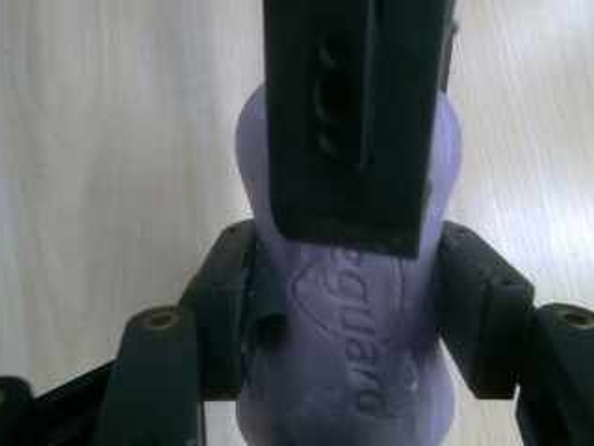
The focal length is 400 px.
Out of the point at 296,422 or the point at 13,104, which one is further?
the point at 13,104

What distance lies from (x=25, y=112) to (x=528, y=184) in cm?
30.0

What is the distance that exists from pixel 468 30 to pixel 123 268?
0.28m

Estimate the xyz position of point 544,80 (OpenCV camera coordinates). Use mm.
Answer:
(204, -117, 325)

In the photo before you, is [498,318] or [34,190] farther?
[34,190]

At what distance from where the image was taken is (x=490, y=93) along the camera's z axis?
289mm

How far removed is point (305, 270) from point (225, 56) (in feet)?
0.52

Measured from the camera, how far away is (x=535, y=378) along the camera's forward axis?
0.06 meters

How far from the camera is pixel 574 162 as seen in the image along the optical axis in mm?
320

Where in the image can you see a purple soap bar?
[351, 370]

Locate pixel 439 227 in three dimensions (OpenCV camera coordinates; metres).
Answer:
(0.028, 0.001, 0.080)

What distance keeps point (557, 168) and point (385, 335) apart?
0.31m

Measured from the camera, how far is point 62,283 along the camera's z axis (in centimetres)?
15.0

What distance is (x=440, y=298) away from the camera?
0.08 m

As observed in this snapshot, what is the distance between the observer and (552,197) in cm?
29.6

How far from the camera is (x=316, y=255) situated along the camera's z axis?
0.236 feet

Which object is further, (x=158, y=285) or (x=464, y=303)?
(x=158, y=285)

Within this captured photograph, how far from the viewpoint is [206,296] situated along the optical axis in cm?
6.8
